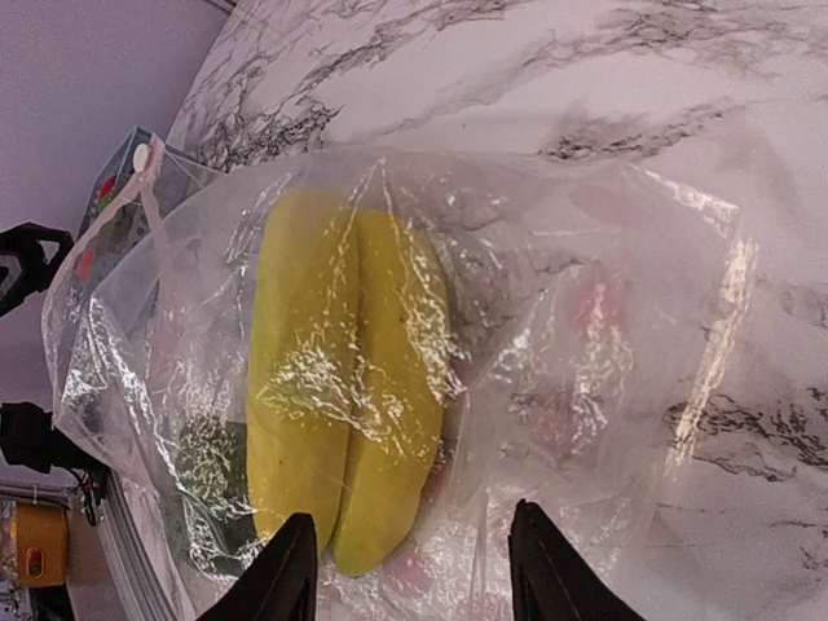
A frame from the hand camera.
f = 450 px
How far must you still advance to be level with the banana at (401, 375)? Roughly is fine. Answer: 2 inches
